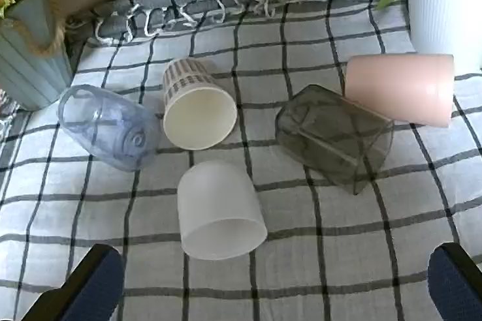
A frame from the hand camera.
Quick check: is the pink cup at [408, 89] more than 3 centimetres wide? (Y/N)
Y.
When the white cup at [220, 215] is moved to the pink cup at [408, 89], does it go right or left in the photo?
Right.
Image-space vertical direction of the white plant pot at [463, 3] relative to the pink cup at [408, 89]: up or down?
Up.
Which way should someone move the white plant pot at [463, 3] so it appears centred left-to-right in the photo, with the camera unchanged?
Left.
Is the white cup at [220, 215] too wide for a 4 centimetres grip? (Y/N)
Y.
